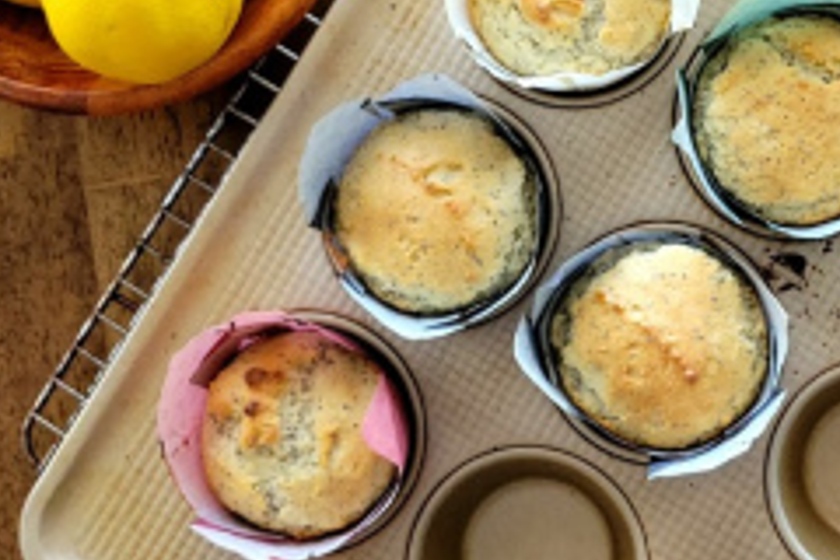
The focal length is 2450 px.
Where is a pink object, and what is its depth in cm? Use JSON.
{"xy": [190, 435], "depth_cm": 75.7}
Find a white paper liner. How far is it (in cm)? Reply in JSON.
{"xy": [572, 411], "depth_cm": 75.4}
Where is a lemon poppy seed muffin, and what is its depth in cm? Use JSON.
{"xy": [663, 344], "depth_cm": 74.3}
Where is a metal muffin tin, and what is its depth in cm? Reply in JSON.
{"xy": [747, 530], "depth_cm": 77.5}
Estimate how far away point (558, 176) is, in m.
0.773
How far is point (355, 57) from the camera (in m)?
0.770
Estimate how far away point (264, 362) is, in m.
0.760
